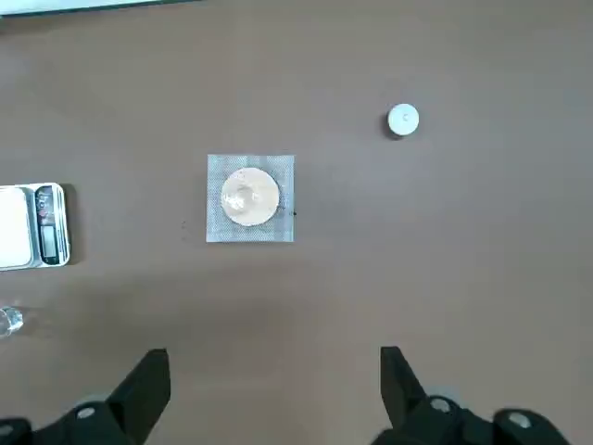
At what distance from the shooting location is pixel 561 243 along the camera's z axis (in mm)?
635

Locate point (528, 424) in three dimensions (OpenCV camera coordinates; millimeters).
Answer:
(57, 49, 87)

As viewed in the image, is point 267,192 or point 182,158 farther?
point 182,158

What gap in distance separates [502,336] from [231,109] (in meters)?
0.635

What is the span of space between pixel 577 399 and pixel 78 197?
0.975m

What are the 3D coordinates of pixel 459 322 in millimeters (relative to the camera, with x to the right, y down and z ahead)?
(291, 177, 644)

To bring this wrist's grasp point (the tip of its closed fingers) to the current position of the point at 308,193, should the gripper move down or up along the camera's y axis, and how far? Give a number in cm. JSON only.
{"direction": "up", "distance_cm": 10.9}

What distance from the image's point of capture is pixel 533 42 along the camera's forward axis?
621 mm

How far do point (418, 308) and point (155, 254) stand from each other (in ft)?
1.594

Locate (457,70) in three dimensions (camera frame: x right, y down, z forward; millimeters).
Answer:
(281, -269, 626)

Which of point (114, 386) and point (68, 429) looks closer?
point (68, 429)

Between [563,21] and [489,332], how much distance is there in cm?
55.8

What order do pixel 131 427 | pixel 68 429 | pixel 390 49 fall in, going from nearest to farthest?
pixel 68 429 < pixel 131 427 < pixel 390 49

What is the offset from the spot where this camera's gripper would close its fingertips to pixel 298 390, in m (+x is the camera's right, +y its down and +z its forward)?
(0.011, 0.251, 0.500)

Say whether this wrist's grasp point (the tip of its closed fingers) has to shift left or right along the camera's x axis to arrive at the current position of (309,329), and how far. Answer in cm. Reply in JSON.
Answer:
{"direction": "right", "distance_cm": 2.9}

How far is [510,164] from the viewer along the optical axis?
631 millimetres

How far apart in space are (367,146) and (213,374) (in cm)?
50.0

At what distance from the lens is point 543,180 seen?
0.631 m

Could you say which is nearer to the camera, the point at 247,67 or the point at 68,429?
the point at 68,429

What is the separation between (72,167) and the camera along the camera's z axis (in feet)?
2.121

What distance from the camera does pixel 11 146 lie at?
2.121ft

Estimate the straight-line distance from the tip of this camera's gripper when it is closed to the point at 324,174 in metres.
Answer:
0.507

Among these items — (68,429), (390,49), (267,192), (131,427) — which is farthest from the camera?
(390,49)

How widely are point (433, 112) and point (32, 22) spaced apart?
0.730 metres

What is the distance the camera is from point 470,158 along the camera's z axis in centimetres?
63.2

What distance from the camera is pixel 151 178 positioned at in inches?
25.40

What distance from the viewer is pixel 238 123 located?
0.638 m
